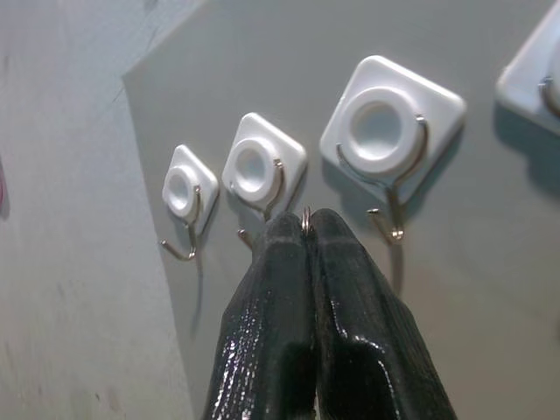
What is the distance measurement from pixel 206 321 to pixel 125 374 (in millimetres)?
156

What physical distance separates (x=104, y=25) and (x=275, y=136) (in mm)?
183

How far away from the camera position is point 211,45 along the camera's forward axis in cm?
17.9

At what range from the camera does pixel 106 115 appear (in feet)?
0.882

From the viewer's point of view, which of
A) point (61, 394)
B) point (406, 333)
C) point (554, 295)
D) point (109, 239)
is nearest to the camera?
point (406, 333)

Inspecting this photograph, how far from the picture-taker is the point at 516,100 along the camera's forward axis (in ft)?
0.314

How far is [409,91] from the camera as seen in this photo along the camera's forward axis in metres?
0.113

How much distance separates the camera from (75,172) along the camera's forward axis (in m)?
0.327

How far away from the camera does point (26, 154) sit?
40.6cm

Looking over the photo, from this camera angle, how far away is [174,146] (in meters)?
0.212

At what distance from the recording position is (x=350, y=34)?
0.421ft

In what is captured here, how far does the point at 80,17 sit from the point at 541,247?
0.324 meters

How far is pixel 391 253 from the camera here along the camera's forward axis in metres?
0.128

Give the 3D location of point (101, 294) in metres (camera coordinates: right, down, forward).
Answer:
(-0.165, 0.083, 0.323)

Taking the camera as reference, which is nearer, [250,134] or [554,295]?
[554,295]

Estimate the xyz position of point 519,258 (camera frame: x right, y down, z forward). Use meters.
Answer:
(0.070, 0.016, 0.103)

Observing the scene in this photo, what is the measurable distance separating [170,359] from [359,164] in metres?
0.210

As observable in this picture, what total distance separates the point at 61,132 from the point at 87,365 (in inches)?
9.54

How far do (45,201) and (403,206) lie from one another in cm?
41.7

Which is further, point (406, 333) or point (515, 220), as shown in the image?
point (515, 220)

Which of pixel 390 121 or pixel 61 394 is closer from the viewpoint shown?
pixel 390 121

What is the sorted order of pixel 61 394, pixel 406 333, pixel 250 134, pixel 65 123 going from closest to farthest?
1. pixel 406 333
2. pixel 250 134
3. pixel 65 123
4. pixel 61 394

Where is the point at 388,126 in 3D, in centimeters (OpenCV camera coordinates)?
(3.6, -2.6, 11.7)
